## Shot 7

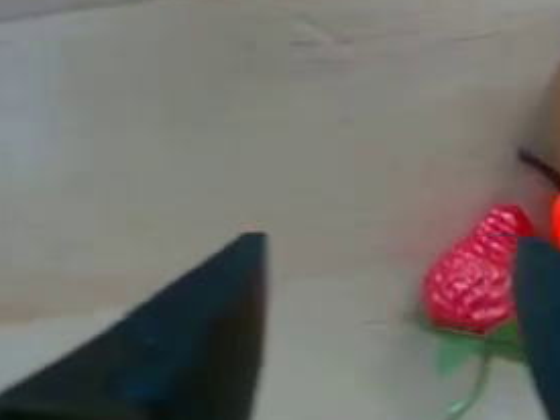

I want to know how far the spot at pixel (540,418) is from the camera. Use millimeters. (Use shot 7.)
197
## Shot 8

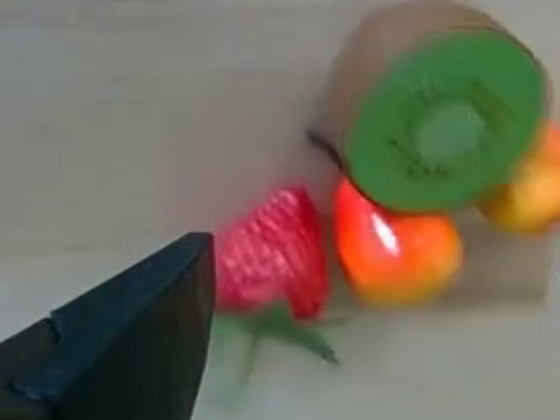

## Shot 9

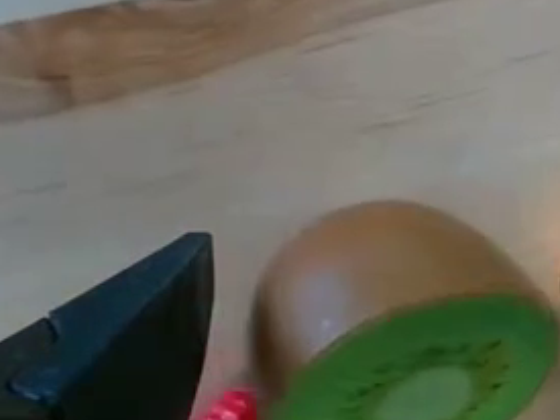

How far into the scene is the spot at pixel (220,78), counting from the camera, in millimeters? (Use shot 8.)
159
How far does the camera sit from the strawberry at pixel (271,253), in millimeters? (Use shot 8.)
153
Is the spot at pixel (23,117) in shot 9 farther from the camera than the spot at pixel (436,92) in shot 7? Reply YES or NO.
NO
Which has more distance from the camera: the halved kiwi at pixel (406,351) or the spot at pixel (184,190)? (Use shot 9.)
spot at pixel (184,190)
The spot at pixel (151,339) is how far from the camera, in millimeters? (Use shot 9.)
80
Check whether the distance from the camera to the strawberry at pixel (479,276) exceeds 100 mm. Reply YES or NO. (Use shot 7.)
YES
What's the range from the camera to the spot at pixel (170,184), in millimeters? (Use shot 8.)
166
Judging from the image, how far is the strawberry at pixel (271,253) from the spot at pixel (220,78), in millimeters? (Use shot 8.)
44
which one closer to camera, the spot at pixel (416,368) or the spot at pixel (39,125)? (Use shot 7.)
spot at pixel (39,125)
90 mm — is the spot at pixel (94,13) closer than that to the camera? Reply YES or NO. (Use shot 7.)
NO
